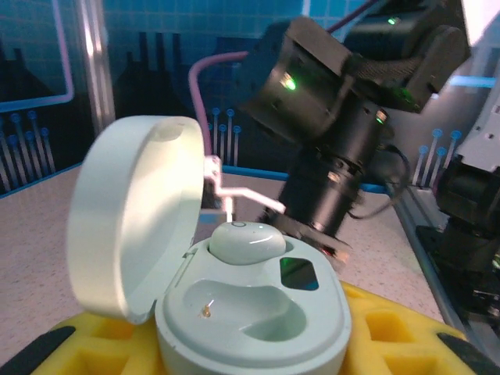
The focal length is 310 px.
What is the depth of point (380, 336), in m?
0.068
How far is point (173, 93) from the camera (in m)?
0.753
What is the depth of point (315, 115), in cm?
20.3
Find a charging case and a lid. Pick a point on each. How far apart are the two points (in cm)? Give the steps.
Charging case: pixel (127, 238), depth ≈ 6.1 cm
Lid: pixel (136, 203), depth ≈ 6.7 cm
Gap in the image plane ≈ 0.7 cm
Depth gap = 6.7 - 6.1 = 0.6 cm
Straight-line distance = √(gap in the image plane² + depth gap²) = √(0.7² + 0.6²) = 0.9 cm
